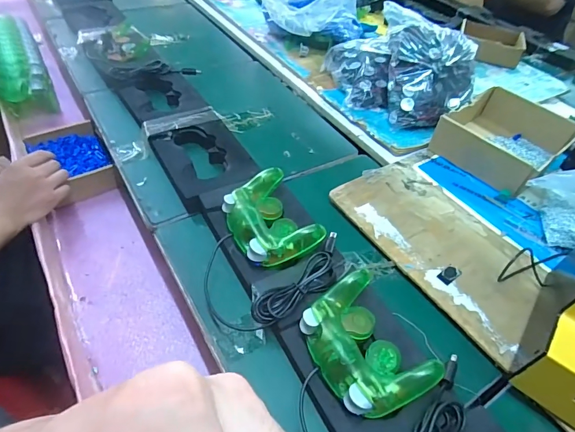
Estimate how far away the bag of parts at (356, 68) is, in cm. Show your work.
Edge pixels: (359, 38), (359, 108)
Actual size ≈ 15.1 cm
Apparent size = 108 − 38 = 70 px
Focal length ≈ 380 px
Distance = focal length × actual size / apparent size = 380 × 15.1 / 70 = 82.0 cm
